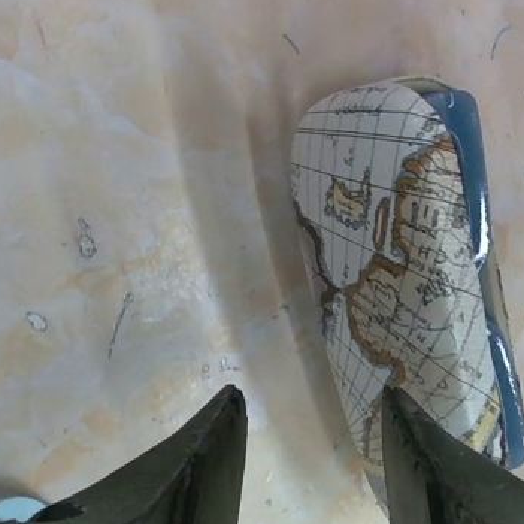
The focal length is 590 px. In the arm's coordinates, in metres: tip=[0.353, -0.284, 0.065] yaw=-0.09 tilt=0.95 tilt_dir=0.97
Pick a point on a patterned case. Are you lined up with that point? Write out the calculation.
Patterned case: pixel (387, 173)
Going straight down, the gripper lands at: (230, 376)
Gap right in the picture ≈ 0.017 m
Gap up in the picture ≈ 0.058 m
Picture right, in the arm's axes = (cos(yaw), sin(yaw)) = (cos(-0.09), sin(-0.09)) = (0.996, -0.090)
Picture up, in the arm's axes = (-sin(yaw), cos(yaw)) = (0.090, 0.996)
Move = gap right × picture right + gap up × picture up = 0.017 × (0.996, -0.090) + 0.058 × (0.090, 0.996) = (0.022, 0.056) m
Target = tip + move = (0.353, -0.284) + (0.022, 0.056) = (0.375, -0.228) m
Length of the move = √(0.022² + 0.056²) = 0.060 m
Lined up (within 0.02 m)? 0.060 ≥ 0.02, so no
